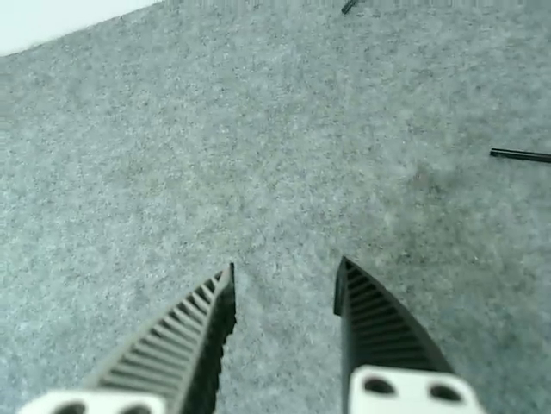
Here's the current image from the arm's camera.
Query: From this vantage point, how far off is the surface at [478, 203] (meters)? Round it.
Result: 0.23
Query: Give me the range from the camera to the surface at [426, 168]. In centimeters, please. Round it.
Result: 24
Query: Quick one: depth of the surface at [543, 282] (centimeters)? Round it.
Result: 20
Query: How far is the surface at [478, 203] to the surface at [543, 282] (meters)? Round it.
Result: 0.05
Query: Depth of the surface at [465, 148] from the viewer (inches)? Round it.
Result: 10
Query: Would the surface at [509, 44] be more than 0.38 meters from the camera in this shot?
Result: nope
